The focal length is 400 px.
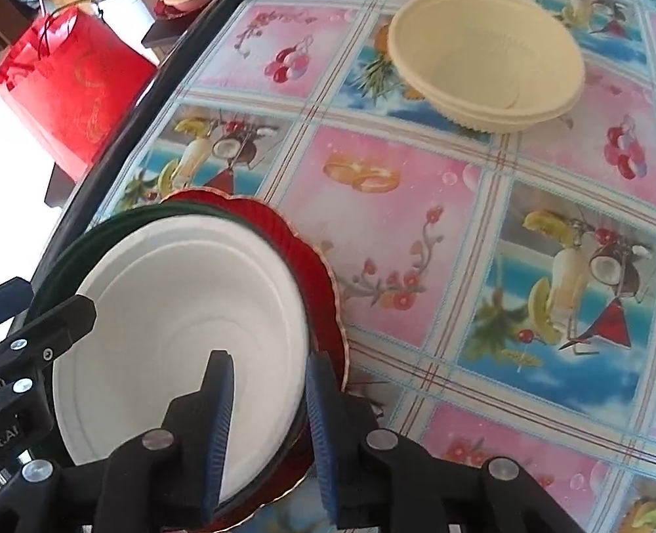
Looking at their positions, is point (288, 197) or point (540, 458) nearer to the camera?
point (540, 458)

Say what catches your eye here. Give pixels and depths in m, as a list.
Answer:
- red plate (326, 293): 0.194 m
- white plate (180, 326): 0.217 m

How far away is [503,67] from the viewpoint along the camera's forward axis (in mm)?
275

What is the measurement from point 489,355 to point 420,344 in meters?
0.041

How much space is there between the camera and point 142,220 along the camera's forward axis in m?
0.209

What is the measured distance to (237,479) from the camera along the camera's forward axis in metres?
0.144

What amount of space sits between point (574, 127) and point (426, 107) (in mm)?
117

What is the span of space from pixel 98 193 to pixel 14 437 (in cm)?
28.4

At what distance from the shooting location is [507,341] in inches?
8.41

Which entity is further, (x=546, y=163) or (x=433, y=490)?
(x=546, y=163)

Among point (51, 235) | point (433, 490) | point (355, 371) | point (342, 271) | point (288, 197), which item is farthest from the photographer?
point (51, 235)

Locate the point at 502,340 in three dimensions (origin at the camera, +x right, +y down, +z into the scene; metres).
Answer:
(0.101, 0.042, 0.214)

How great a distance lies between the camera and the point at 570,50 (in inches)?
8.60

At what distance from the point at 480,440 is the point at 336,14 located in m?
0.368

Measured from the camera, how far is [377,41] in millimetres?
309

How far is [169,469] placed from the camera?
70 mm

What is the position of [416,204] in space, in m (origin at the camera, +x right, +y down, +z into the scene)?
(0.057, -0.039, 0.252)

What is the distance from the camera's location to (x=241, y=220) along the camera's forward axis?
7.67 inches
